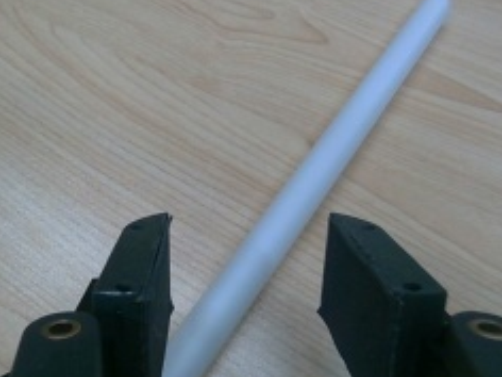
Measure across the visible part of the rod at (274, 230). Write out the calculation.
True span ≈ 1.2 cm
Edges: (259, 220), (292, 243)
Span in the image = √((292 − 259)² + (243 − 220)²) = 40 px
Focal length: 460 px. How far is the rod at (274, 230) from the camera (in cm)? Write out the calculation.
Depth = focal length × true span ÷ span in the image = 460 × 1.2 ÷ 40 = 13.8 cm
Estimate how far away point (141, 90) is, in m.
0.170
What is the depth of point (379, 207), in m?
0.145
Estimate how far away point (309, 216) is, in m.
0.142
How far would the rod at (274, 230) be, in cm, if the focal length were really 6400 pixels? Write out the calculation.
Depth = focal length × true span ÷ span in the image = 6400 × 1.2 ÷ 40 = 192.0 cm
